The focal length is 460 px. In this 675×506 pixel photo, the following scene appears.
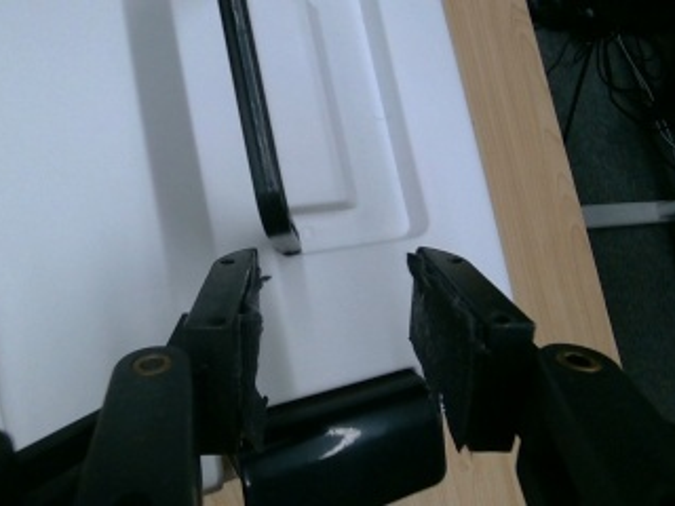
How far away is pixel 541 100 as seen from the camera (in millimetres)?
432

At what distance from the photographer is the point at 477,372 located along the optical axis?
7.6 centimetres

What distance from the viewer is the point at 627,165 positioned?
152.1 centimetres

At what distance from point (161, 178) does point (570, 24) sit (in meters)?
1.61

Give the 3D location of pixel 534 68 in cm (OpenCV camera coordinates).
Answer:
(17.9, -16.9, 43.5)

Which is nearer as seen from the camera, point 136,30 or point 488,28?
point 136,30

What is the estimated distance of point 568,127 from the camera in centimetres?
142.6

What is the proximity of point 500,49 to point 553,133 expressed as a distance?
0.09 m

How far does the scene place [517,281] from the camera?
385mm

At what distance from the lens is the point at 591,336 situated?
0.41 metres

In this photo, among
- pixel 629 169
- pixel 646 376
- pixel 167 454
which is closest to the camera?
pixel 167 454

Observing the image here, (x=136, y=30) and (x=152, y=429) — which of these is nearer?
(x=152, y=429)

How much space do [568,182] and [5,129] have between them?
42.9 cm

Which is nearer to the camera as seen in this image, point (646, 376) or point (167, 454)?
point (167, 454)

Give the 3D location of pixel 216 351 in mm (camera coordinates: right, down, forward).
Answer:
(-19, 16, 72)

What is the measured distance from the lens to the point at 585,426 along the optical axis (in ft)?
0.20

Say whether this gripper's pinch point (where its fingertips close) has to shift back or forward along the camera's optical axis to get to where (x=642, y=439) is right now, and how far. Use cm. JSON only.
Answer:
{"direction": "back", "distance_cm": 5.4}

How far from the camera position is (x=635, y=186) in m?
1.52

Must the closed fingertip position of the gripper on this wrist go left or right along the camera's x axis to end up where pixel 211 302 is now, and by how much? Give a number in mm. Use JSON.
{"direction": "left", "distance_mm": 21}

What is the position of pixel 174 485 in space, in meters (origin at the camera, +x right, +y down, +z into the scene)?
(-0.017, 0.025, 0.047)

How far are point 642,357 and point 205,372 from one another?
165.1 cm

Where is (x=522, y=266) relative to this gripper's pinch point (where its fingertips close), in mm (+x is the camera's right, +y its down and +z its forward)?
(151, 5, 277)

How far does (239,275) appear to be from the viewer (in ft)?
0.29

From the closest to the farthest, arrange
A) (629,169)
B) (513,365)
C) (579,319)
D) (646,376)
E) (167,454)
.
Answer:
1. (167,454)
2. (513,365)
3. (579,319)
4. (646,376)
5. (629,169)

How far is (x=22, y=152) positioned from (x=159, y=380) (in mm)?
129

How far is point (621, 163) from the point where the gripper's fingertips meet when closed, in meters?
1.68

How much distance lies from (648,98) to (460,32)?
5.133 feet
